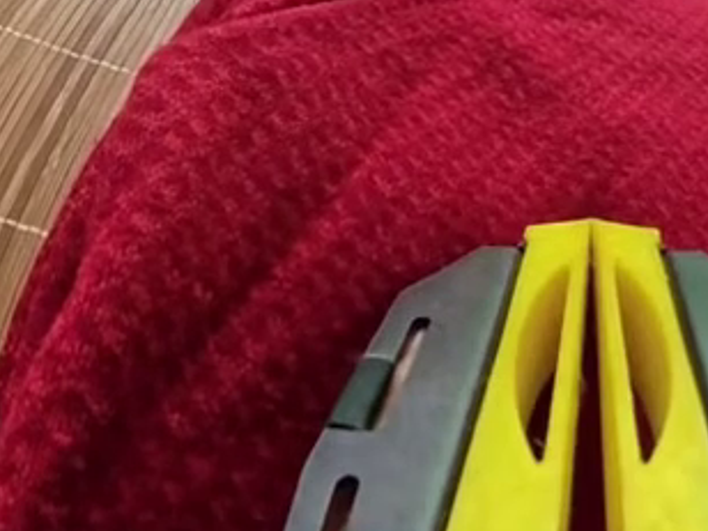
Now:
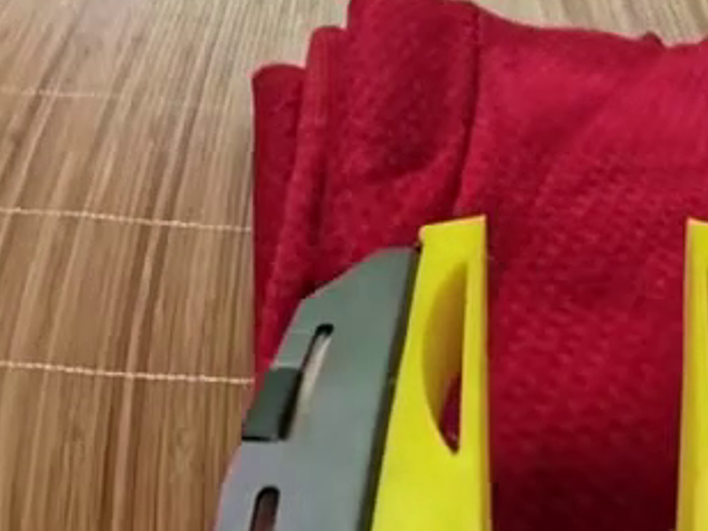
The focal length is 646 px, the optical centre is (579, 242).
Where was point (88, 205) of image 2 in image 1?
[15, 22]
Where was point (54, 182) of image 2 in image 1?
out of view
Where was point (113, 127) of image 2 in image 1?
out of view
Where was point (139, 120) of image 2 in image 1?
out of view
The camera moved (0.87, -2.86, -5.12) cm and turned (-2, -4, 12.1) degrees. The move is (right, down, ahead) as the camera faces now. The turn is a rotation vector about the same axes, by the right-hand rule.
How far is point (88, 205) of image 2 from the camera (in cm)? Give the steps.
Same point in image 1: (15, 22)
Lens distortion: too large to triangulate
Estimated depth ≈ 25.1 cm
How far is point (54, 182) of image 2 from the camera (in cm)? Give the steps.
Same point in image 1: out of view, so can't triangulate
Estimated depth ≈ 24.8 cm
